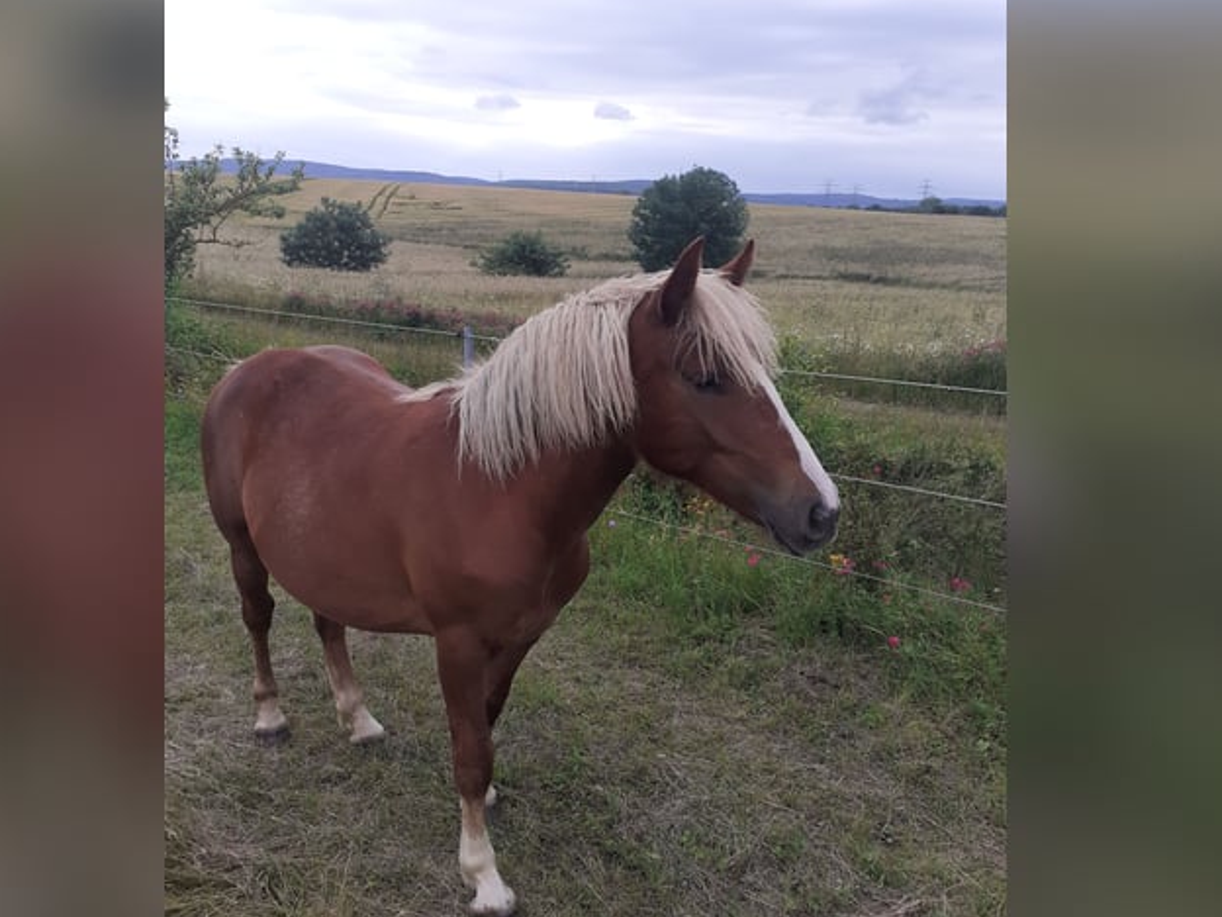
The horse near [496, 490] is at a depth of 2.90 m.
